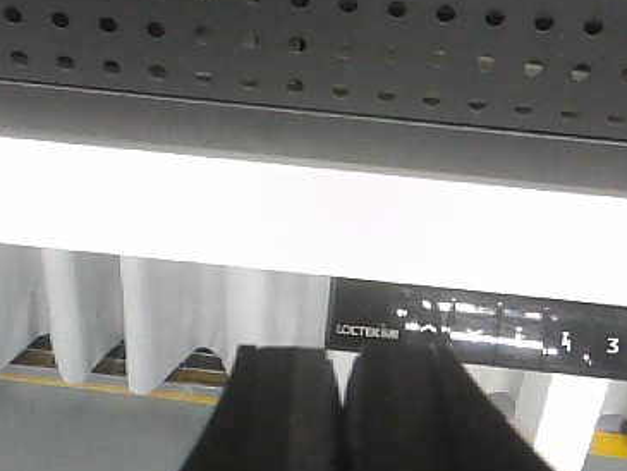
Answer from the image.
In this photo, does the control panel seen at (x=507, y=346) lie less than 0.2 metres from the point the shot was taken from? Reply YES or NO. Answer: NO.
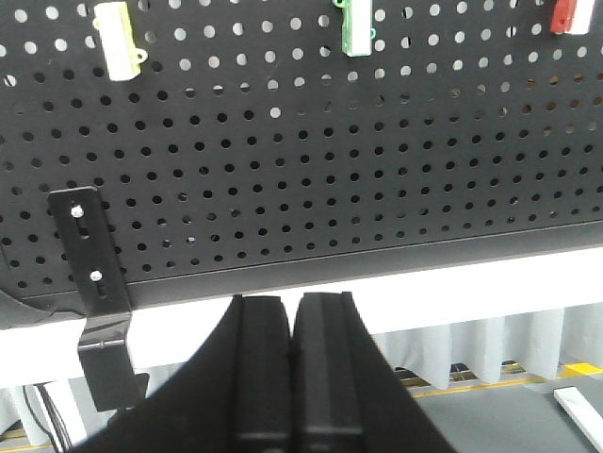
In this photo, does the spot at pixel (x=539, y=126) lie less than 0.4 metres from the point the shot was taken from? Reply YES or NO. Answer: YES.
